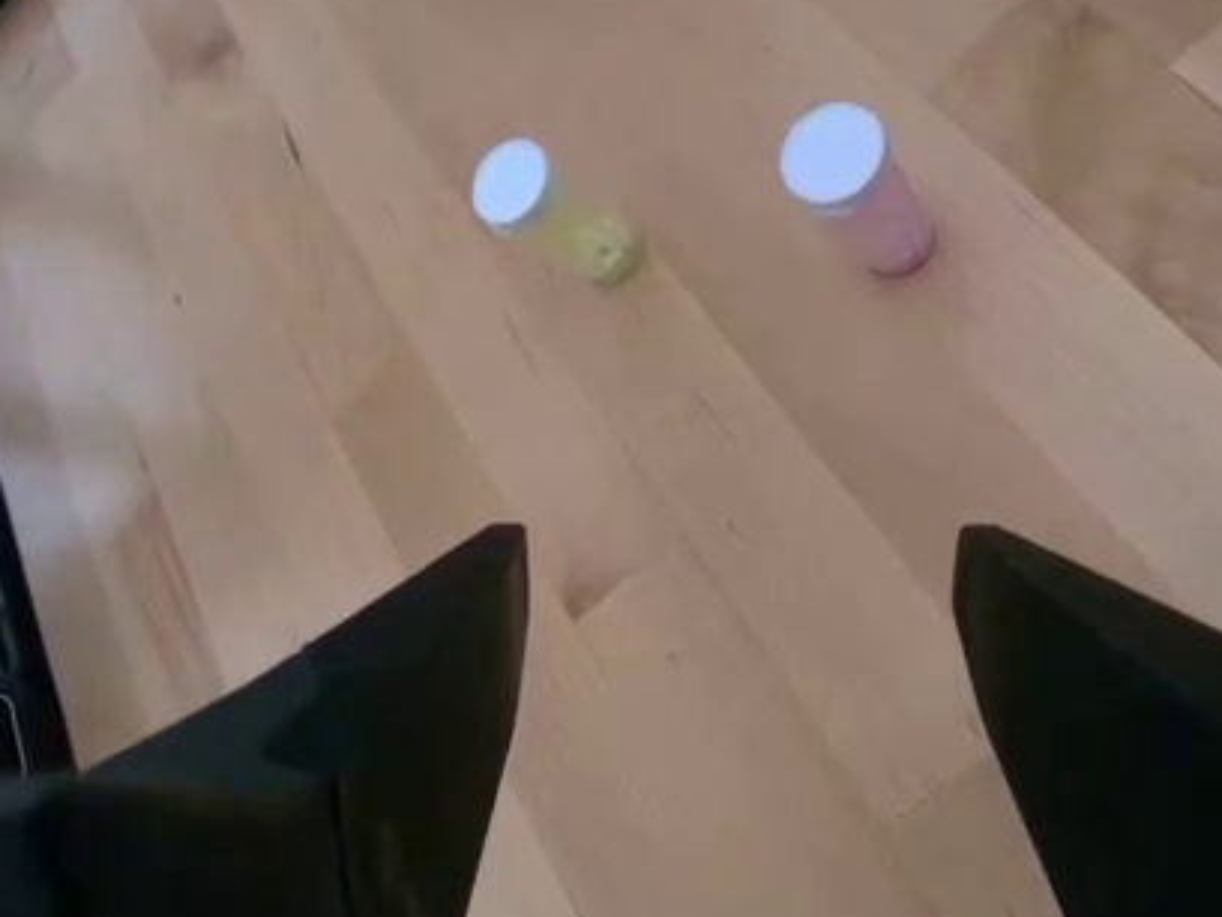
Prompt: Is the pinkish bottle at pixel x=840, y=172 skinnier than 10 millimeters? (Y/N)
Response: N.

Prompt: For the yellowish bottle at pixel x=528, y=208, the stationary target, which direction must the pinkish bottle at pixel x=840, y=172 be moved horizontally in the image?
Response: left

